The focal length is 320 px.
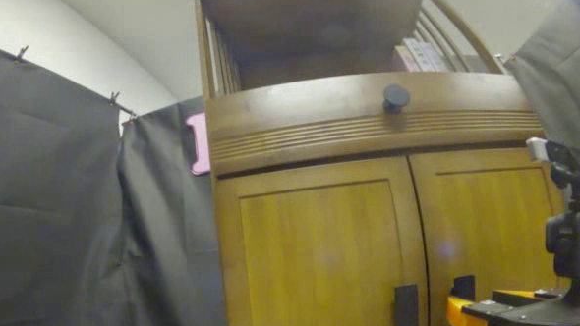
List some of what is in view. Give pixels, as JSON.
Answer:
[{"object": "wooden shoe cabinet", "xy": [321, 139]}, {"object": "round knob", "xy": [395, 96]}]

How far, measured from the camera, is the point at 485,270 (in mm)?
330

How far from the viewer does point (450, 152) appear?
1.248 ft

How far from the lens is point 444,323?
0.31 m

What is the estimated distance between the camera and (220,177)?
387 millimetres

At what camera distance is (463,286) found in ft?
1.01

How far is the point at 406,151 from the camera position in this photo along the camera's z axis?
15.26 inches

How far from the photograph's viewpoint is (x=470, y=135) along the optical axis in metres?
0.38
